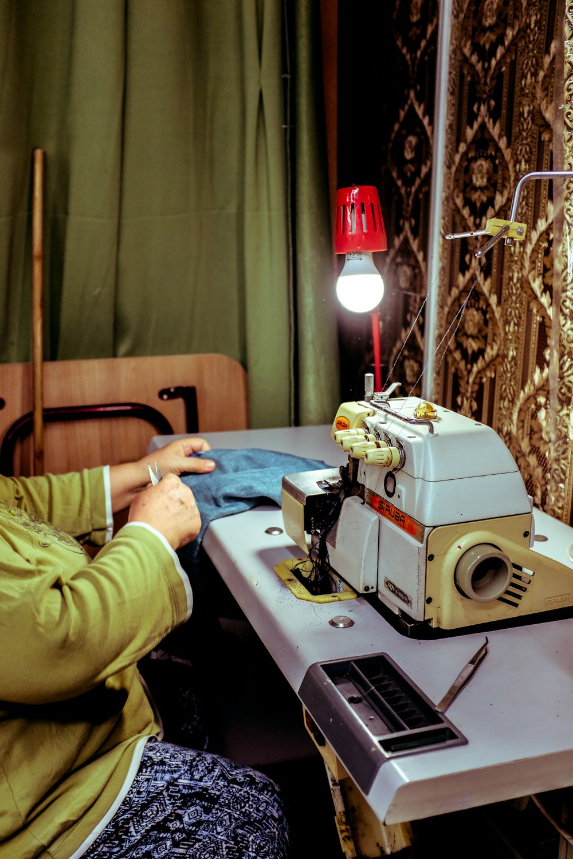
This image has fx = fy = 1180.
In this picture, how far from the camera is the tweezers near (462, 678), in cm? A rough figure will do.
around 152 cm
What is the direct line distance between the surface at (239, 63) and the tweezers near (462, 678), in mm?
around 1812 mm
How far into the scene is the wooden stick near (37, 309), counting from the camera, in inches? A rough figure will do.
around 107 in
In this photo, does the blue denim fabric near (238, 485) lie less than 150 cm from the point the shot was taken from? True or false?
false
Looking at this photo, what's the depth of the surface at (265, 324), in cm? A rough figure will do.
around 292 cm
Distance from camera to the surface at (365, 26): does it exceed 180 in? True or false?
false
